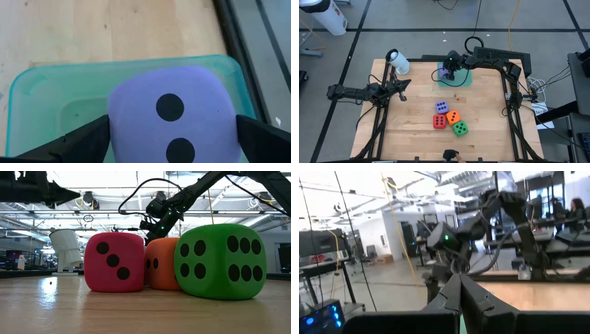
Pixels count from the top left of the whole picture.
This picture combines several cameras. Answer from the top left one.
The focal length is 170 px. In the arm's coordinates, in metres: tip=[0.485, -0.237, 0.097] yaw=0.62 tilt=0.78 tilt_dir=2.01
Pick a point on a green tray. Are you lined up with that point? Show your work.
Green tray: at (52, 97)
Going straight down, the gripper lands at: (173, 122)
Error right in the picture ≈ -0.112 m
Error up in the picture ≈ 0.039 m
Picture right, in the arm's axes = (cos(yaw), sin(yaw)) = (cos(0.62), sin(0.62)) = (0.814, 0.581)
Picture up, in the arm's axes = (-sin(yaw), cos(yaw)) = (-0.581, 0.814)
Move = error right × picture right + error up × picture up = -0.112 × (0.814, 0.581) + 0.039 × (-0.581, 0.814) = (-0.114, -0.033) m
New position = tip + move = (0.485, -0.237) + (-0.114, -0.033) = (0.371, -0.270) m
Length of the move = √((-0.114)² + (-0.033)²) = 0.119 m
Lined up (within 0.02 m)? 0.119 ≥ 0.02, so no
